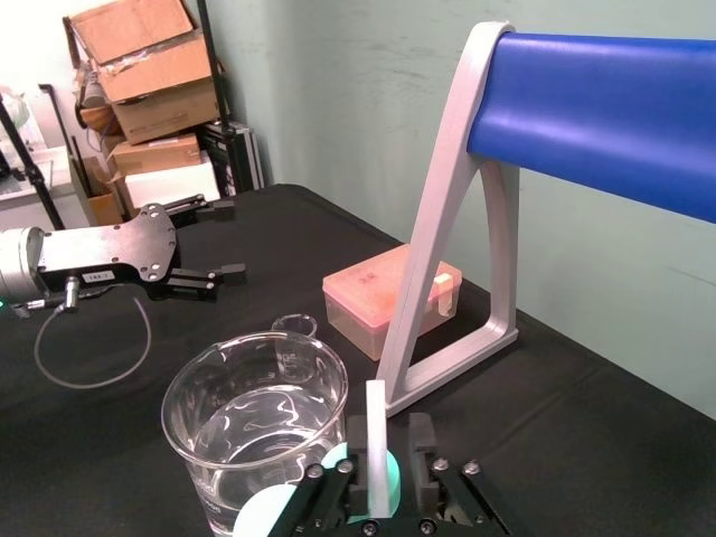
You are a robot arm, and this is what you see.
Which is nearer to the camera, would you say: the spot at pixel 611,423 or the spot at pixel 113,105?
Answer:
The spot at pixel 611,423.
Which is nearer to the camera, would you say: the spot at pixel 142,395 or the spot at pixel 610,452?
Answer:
The spot at pixel 610,452.
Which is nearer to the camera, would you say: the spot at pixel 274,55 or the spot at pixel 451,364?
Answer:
The spot at pixel 451,364.
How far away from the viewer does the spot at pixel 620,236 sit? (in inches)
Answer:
24.8 inches.
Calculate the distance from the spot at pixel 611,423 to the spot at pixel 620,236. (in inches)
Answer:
14.9 inches.
